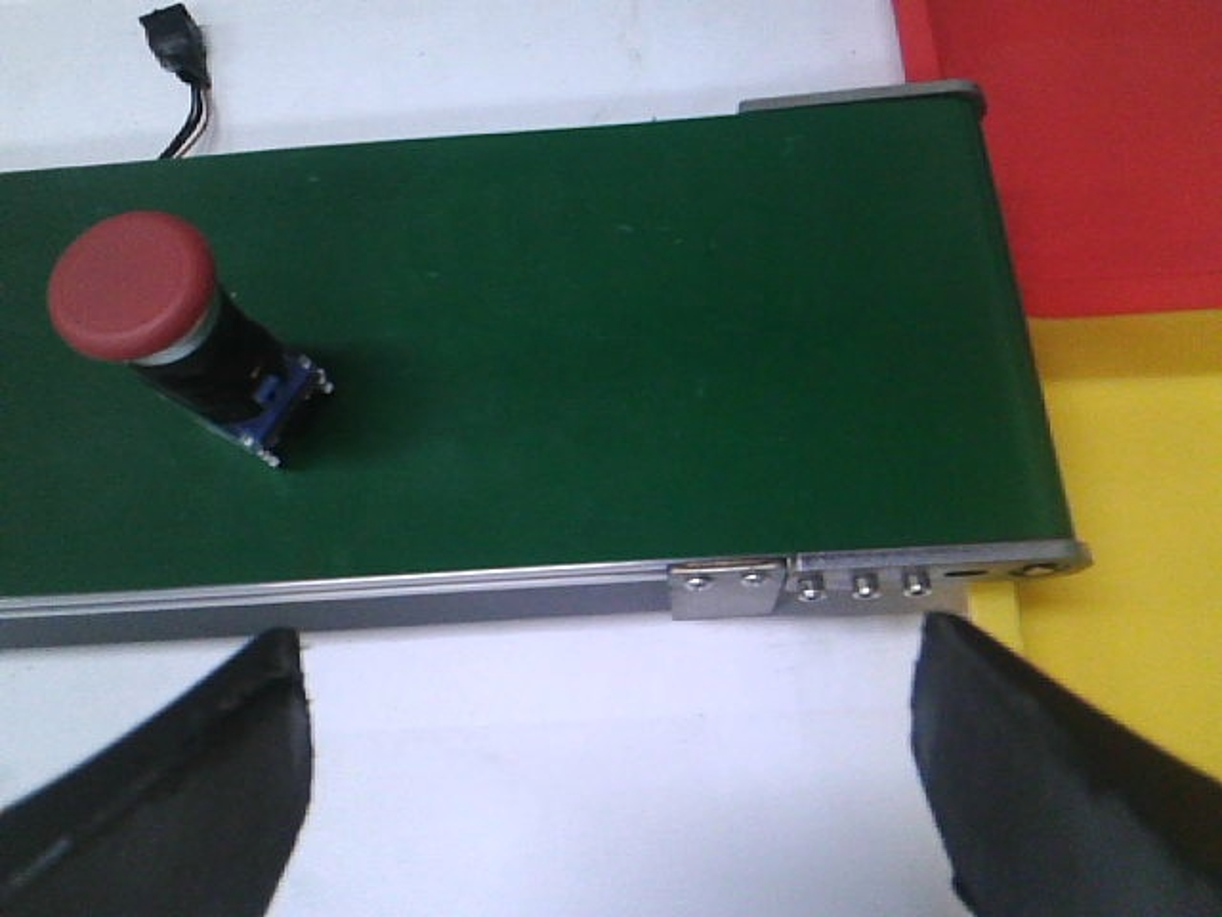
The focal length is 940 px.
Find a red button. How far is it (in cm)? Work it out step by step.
Location: (134, 285)
Endpoints: (54, 324), (209, 247)
Span in pixels = √((209 - 54)² + (324 - 247)²) = 173 px
True span ≈ 3.6 cm
Distance from the camera = focal length · true span / span in pixels = 940 · 3.6 / 173 = 19.6 cm
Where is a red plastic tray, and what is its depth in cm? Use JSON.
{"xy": [1100, 86], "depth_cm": 38.0}
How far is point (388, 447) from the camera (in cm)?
27.6
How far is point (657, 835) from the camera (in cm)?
29.7
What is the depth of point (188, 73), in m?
0.416
